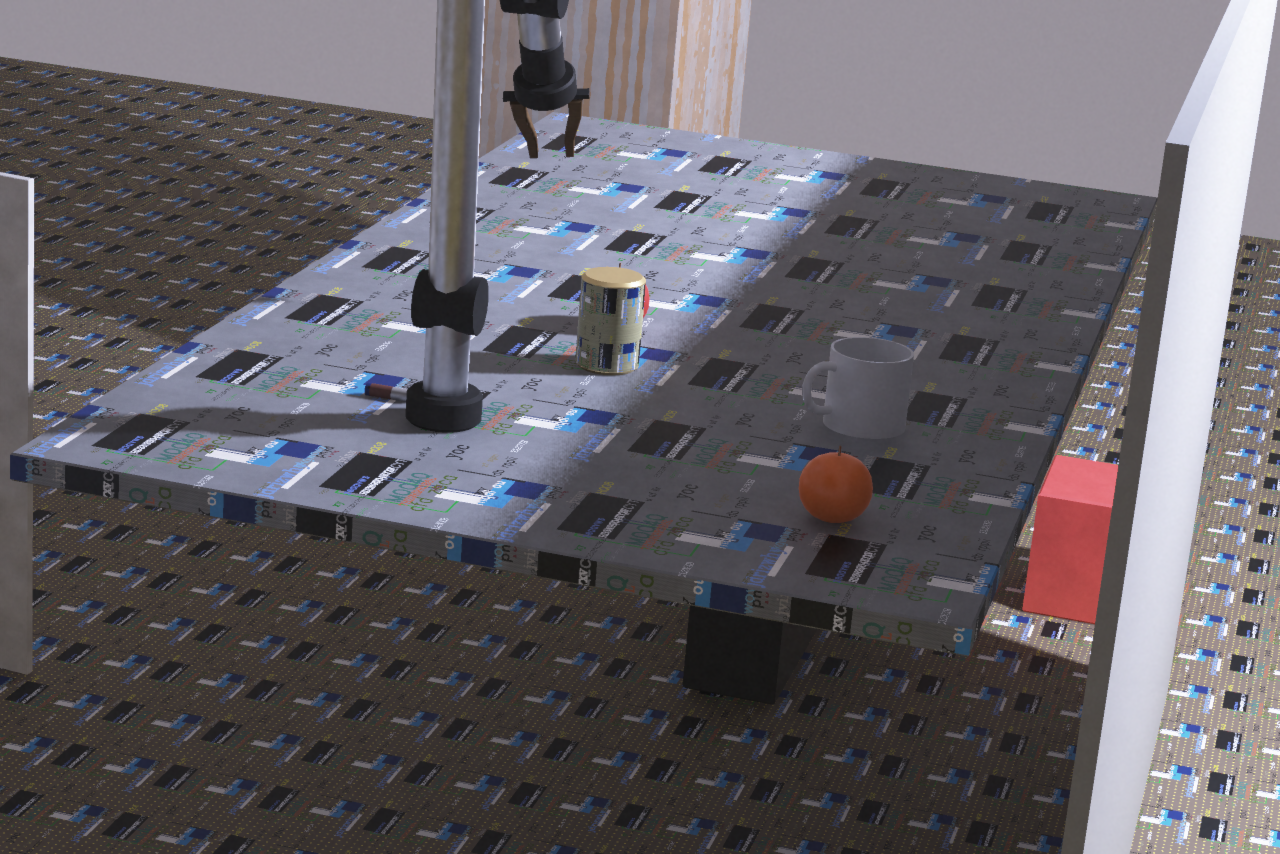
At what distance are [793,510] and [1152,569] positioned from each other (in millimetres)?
486

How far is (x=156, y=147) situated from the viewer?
7187mm

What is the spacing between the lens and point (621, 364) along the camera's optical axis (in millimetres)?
3051

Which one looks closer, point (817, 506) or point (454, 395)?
point (817, 506)

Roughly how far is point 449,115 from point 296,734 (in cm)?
148.2

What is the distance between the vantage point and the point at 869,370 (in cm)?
289.4

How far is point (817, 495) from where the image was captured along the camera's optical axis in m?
2.637

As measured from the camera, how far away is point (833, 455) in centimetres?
265.5

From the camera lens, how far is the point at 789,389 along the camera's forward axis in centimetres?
305.9

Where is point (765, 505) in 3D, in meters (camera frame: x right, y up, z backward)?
(0.127, -0.079, -2.700)

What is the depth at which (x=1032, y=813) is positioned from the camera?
388.8 centimetres

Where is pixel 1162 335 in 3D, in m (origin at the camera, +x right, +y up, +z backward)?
(0.456, 0.080, -2.328)

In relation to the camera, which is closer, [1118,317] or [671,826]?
[671,826]

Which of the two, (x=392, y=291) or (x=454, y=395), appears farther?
(x=392, y=291)

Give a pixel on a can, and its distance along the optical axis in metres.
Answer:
[610, 320], 3.030 metres

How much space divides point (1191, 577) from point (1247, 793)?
33.97 inches

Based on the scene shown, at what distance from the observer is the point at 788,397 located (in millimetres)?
3032

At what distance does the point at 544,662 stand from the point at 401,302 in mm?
1131

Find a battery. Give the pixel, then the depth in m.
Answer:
(385,392), 2.910 m
